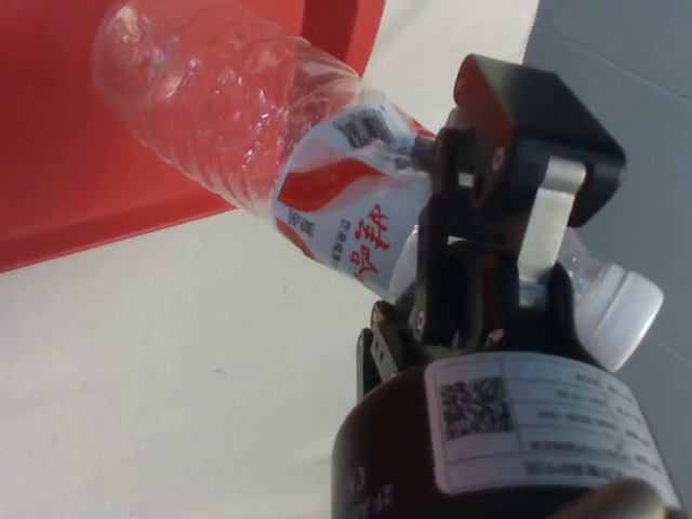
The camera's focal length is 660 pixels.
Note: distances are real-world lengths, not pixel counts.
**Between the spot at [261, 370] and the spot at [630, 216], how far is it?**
The real-world distance between the spot at [630, 216] and the spot at [261, 370] is approximately 90.0 centimetres.

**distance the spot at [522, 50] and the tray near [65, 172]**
The distance from the spot at [522, 50] to the tray near [65, 172] is 38.9 centimetres.

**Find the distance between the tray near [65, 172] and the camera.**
In camera coordinates, the tray near [65, 172] has a depth of 33.6 centimetres.

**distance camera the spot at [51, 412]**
Along the camera's viewing axis, the spot at [51, 412] is 43.5 centimetres out.

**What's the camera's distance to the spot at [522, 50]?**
The camera's distance to the spot at [522, 50] comes out to 55.7 centimetres.

